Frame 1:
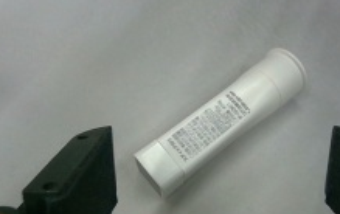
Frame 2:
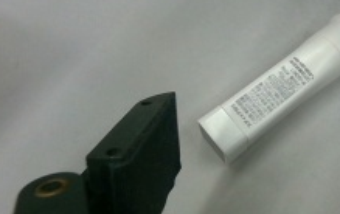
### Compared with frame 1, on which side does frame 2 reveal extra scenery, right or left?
Left.

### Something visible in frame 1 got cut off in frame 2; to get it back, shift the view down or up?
Up.

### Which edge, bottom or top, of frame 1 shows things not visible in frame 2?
Top.

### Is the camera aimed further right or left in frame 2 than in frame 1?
Left.

